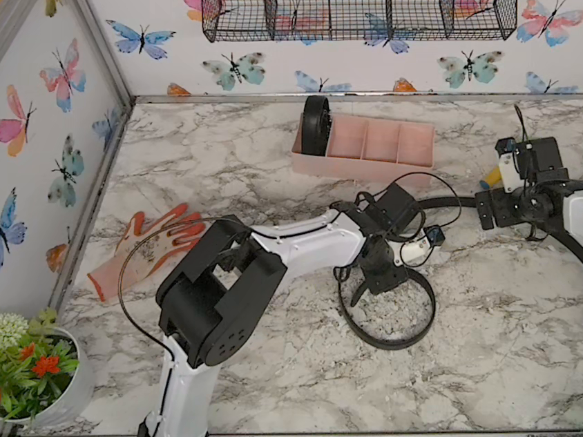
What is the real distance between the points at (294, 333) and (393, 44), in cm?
65.4
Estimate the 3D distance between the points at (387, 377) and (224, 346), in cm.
41.1
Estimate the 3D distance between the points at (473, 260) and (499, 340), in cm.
14.9
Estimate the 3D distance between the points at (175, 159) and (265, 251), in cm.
65.7
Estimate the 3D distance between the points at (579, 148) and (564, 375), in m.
0.500
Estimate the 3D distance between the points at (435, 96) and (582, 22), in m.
0.360
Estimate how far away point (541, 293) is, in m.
0.931
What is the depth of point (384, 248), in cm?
74.4
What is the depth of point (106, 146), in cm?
120.1
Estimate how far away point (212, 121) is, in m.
1.194
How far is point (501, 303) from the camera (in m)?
0.919
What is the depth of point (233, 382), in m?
0.835
